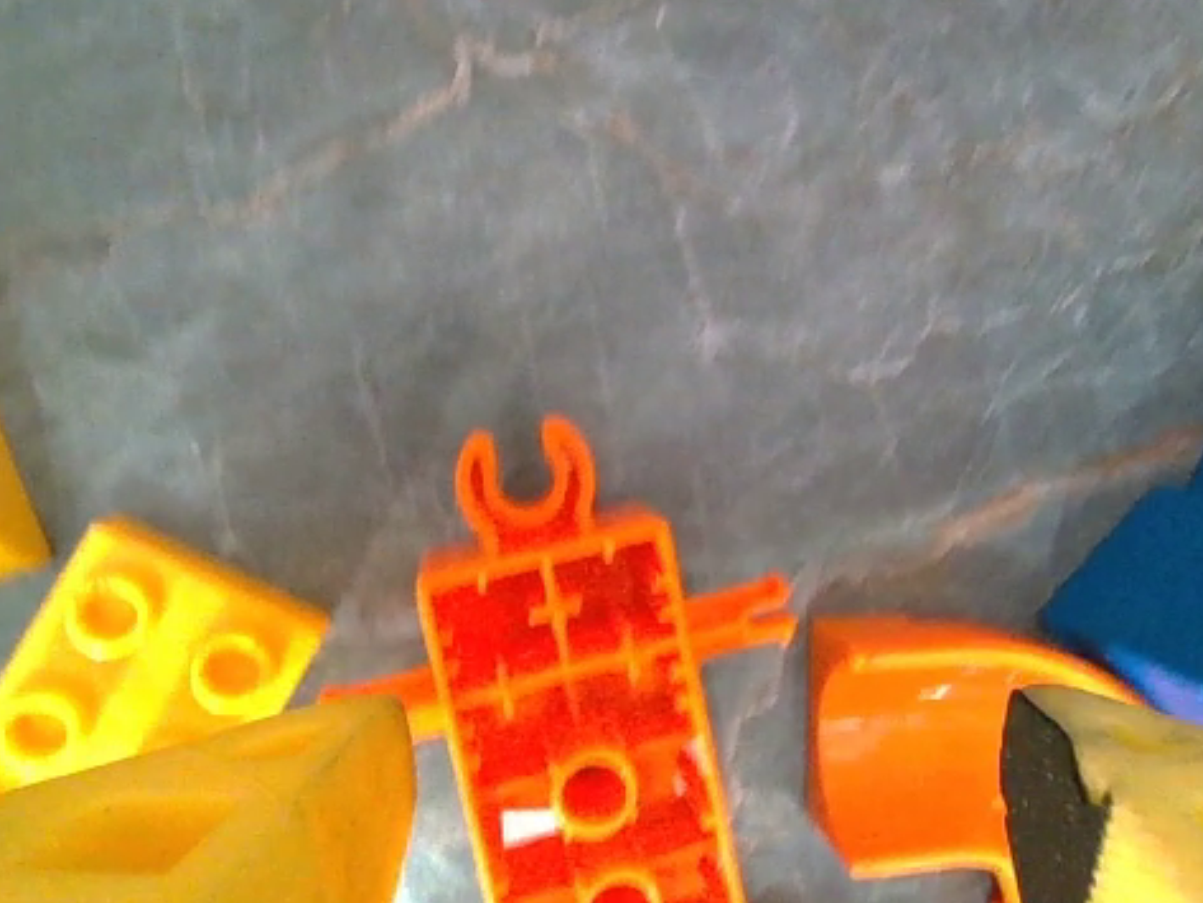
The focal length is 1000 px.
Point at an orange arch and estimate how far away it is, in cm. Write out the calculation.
Pixel: (901, 764)
Edges: (894, 876), (987, 628)
Apparent size = sqrt((987 - 894)^2 + (876 - 628)^2) = 265 px
Physical size ≈ 3.7 cm
Depth = focal length * physical size / apparent size = 1000 * 3.7 / 265 = 14.0 cm
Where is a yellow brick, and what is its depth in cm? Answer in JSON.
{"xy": [125, 649], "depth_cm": 12.1}
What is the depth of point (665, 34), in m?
0.150
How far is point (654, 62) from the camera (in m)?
0.150
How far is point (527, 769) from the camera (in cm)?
12.4
